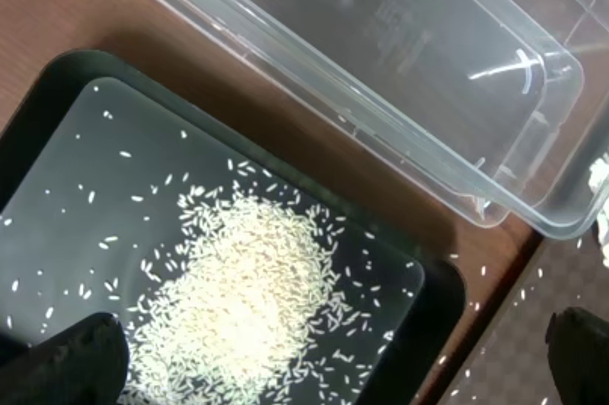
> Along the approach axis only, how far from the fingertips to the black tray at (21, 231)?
6.1 in
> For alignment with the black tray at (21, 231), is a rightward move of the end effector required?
no
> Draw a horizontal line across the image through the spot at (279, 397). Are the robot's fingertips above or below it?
above
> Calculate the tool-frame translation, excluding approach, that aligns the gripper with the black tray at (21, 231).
left 6.8 in; down 3.2 in
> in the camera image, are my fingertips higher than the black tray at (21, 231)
no
